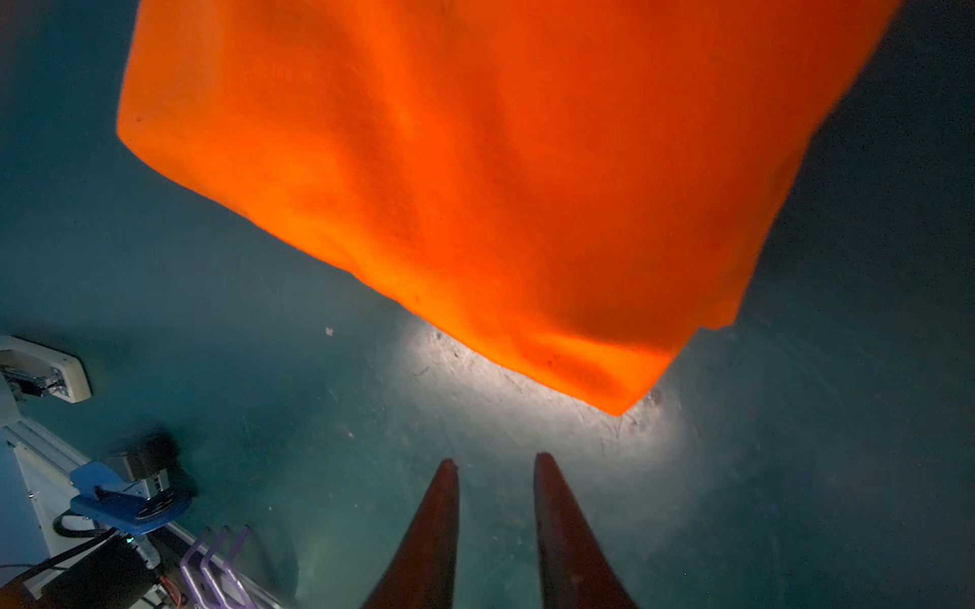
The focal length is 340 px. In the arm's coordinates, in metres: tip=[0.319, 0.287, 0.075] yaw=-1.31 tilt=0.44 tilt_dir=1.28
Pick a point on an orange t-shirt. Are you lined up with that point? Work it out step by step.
Orange t-shirt: pixel (501, 174)
Where the gripper would land: (536, 377)
Error right in the image ≈ -0.006 m
Error up in the image ≈ 0.079 m
Image right, in the arm's axes = (cos(yaw), sin(yaw)) = (cos(-1.31), sin(-1.31)) = (0.258, -0.966)
Image up, in the arm's axes = (-sin(yaw), cos(yaw)) = (0.966, 0.258)
Move = error right × image right + error up × image up = -0.006 × (0.258, -0.966) + 0.079 × (0.966, 0.258) = (0.075, 0.026) m
Target = tip + move = (0.319, 0.287) + (0.075, 0.026) = (0.394, 0.313) m
Distance to move = √(0.075² + 0.026²) = 0.079 m
Lined up (within 0.02 m)? 0.079 ≥ 0.02, so no
